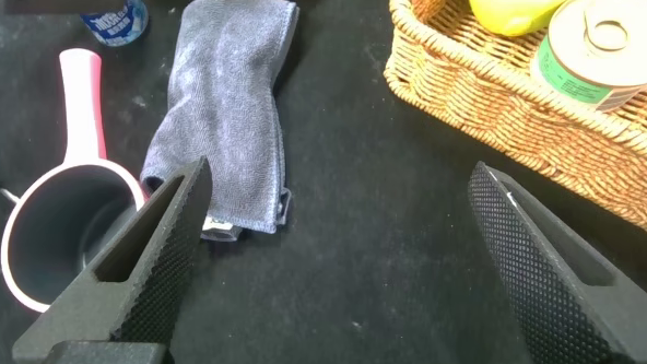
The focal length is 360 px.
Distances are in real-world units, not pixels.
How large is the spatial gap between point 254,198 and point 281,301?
6.7cm

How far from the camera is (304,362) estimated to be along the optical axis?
0.21 m

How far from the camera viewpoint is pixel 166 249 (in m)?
0.09

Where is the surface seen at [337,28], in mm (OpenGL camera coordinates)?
(11, 120, -281)

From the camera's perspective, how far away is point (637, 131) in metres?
0.16

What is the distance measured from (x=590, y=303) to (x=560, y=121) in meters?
0.13

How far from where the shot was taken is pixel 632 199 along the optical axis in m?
0.20

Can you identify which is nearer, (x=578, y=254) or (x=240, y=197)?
(x=578, y=254)

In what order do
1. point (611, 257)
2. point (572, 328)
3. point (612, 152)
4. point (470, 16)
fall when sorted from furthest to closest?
point (470, 16), point (611, 257), point (612, 152), point (572, 328)

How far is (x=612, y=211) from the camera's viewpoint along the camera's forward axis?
213 mm

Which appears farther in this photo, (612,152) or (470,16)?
(470,16)

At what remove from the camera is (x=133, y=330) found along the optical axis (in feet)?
0.24

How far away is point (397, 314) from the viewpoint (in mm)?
212

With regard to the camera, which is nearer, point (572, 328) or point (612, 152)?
point (572, 328)

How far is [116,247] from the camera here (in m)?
0.08

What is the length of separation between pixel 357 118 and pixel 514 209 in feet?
0.55

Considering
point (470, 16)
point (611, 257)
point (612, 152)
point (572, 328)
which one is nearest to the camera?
point (572, 328)

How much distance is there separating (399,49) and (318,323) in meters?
0.18

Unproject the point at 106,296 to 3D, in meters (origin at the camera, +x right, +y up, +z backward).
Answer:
(-0.045, -0.024, -0.072)

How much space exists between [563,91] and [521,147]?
0.04 m

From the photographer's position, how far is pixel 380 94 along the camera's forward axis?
0.26 meters

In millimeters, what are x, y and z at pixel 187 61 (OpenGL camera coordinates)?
(-98, 86, -253)

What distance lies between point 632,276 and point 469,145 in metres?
0.12
